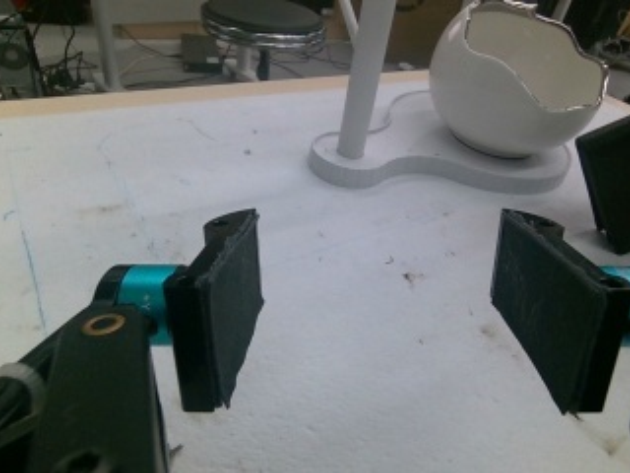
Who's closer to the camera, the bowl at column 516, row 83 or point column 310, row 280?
Point column 310, row 280.
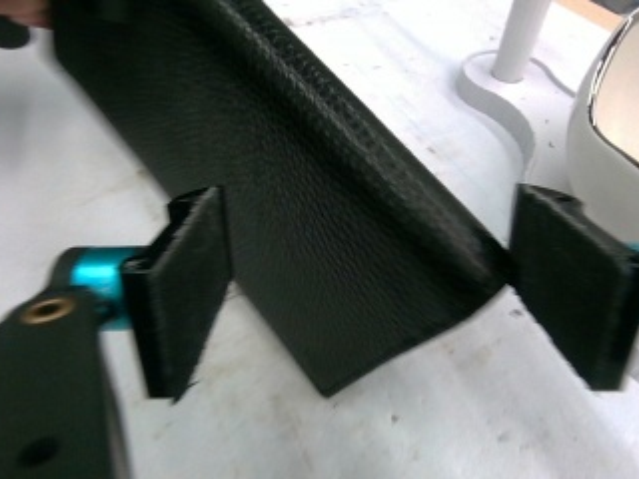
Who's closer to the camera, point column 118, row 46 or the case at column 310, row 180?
The case at column 310, row 180.
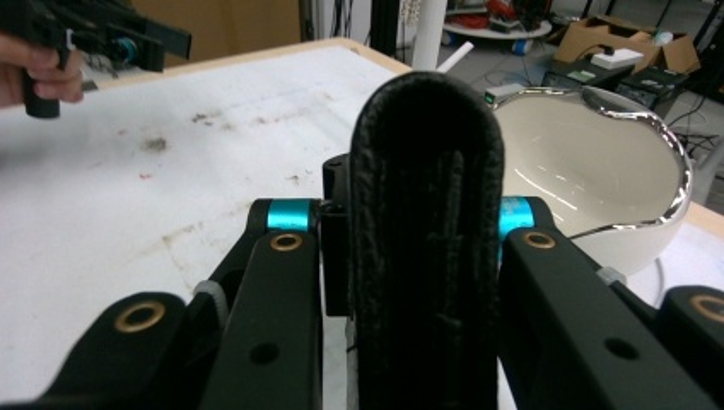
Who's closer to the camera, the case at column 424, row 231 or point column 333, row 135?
The case at column 424, row 231.
